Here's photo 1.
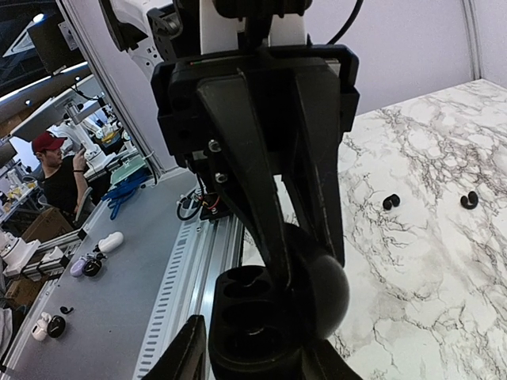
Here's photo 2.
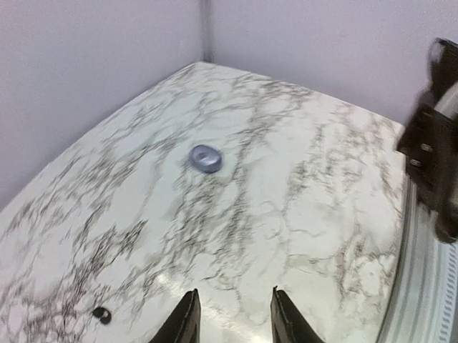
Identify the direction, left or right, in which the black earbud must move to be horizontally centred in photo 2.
right
